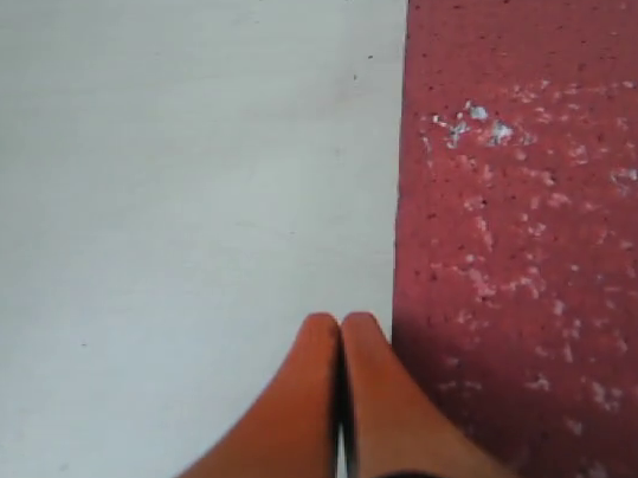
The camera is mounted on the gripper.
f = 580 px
Tell me how far into the scene the spot at (68,398) sits, measured from the camera. Report lengths in centimetres. Tell me briefly.

Looks like 21.5 cm.

which one is more distant the spot at (255,449) or the spot at (83,241)
Tell me briefly.

The spot at (83,241), by depth.

Where along the depth axis is the spot at (246,161), counting from the camera, in centimetres? Tell me briefly.

Estimated at 23.9 cm.

dist the spot at (83,241) to the spot at (68,398), in centimetres? Tell me briefly.

approx 5.8 cm

Is the gap between the camera and the spot at (250,279) smaller than 30 cm?

Yes.

In this picture, how far from the camera is the spot at (73,467), in centimetres? Tell me briefly.

Maybe 20.7 cm.

For this image, determine the depth of the spot at (301,195). Report lengths in centimetres. Tell me briefly.

Depth: 23.3 cm.

